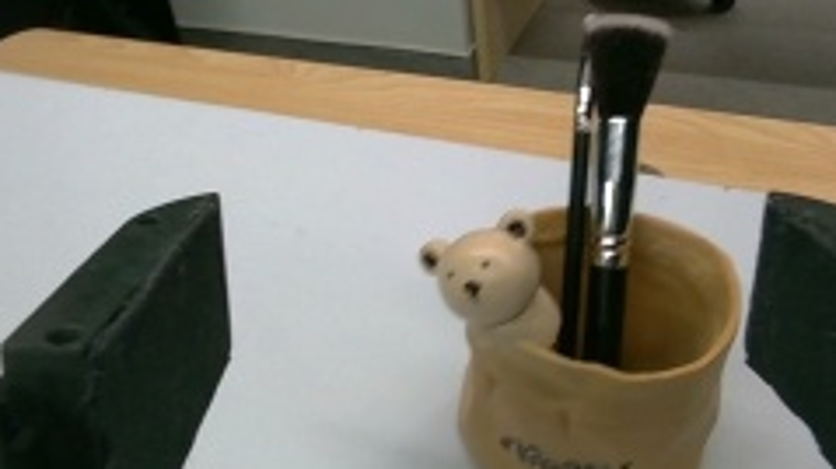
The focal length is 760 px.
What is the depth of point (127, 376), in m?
0.07
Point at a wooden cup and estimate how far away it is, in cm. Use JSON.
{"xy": [582, 432], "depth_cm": 20.9}
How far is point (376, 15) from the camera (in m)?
1.64
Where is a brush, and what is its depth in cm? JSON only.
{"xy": [624, 36], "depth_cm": 21.9}
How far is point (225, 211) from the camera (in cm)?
39.4
